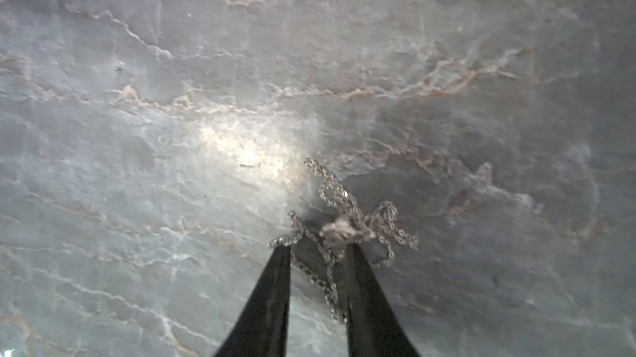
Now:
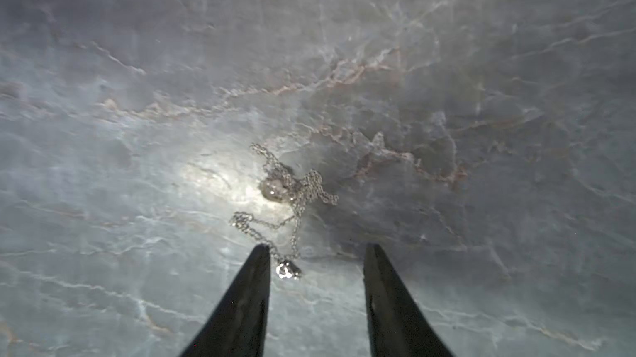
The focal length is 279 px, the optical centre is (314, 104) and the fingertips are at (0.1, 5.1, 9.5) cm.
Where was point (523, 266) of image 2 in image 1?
out of view
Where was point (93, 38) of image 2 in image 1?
[108, 6]
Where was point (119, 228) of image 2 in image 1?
[141, 238]
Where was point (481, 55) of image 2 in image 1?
out of view
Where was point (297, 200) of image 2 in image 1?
[362, 236]
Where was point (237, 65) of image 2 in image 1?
[294, 55]
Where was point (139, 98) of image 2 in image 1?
[165, 88]
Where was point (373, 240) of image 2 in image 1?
[459, 295]
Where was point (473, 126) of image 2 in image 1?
[631, 169]
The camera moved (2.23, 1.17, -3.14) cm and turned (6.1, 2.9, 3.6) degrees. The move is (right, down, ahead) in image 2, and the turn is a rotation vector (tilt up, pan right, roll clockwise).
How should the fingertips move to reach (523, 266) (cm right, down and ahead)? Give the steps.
Match in image 1: out of view, so can't triangulate
Depth ~ 11.1 cm
Right of the camera ~ 8.3 cm
Down from the camera ~ 6.0 cm
Offset = (right, down, depth) - fingertips = (8.3, 6.0, 11.1) - (0.1, 5.1, 9.5) = (8.2, 0.9, 1.6) cm
Between the fingers? no
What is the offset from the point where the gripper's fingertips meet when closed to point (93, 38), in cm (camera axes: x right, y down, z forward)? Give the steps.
Match in image 1: (108, 6)
Lens distortion: small
Corrected for the turn = (108, 6) rotated by (-6.1, -2.9, -3.6) degrees = (87, 49)
Parallax in y = 49 - 38 = 11 px
Pixels from centre = 49 - 104 = -55 px
Depth = (focal length * move down - pixels from centre * move ahead) / parallax = (279 * 1.17 - (-55) * (-3.14)) / 11 = (326.43 - 172.7) / 11 = 153.73 / 11 = 14.0 cm
Right of the camera ~ -11.1 cm
Down from the camera ~ -3.1 cm
Offset = (right, down, depth) - fingertips = (-11.1, -3.1, 14.0) - (0.1, 5.1, 9.5) = (-11.2, -8.2, 4.5) cm
Between the fingers? no
